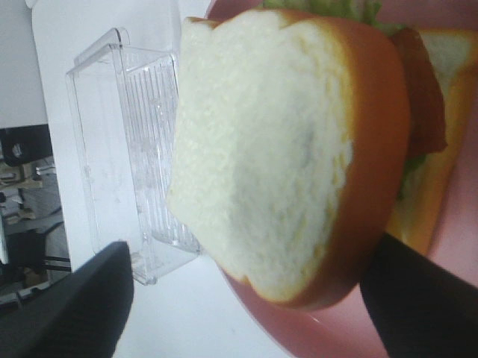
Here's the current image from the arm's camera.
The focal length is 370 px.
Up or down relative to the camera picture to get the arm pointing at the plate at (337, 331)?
Down.

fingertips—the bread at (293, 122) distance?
5.0 centimetres.

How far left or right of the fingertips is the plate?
Right: 5.2 centimetres.

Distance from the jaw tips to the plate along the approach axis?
4.9 centimetres.

